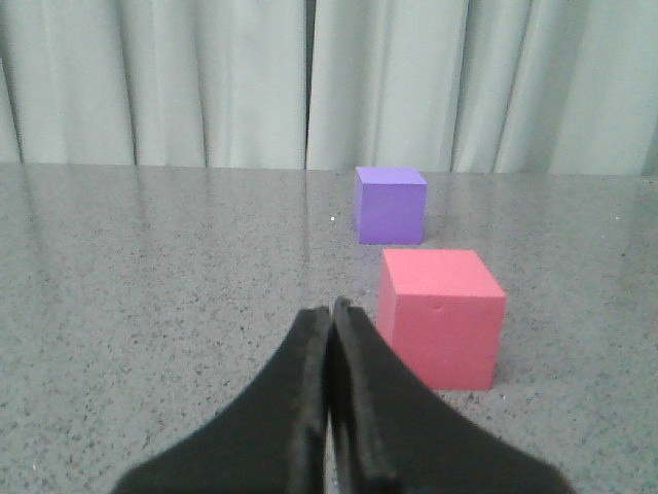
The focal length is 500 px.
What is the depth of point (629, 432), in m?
0.259
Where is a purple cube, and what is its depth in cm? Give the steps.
Position in the image: (389, 204)
Endpoints: (355, 205), (426, 205)
Apparent span = 426 - 355 = 71 px
Real span ≈ 6.6 cm
Distance from the camera = focal length · real span / apparent span = 500 · 6.6 / 71 = 46.5 cm
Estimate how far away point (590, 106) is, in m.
0.723
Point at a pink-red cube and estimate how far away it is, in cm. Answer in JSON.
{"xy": [441, 318], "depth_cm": 27.0}
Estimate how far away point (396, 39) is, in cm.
67.0
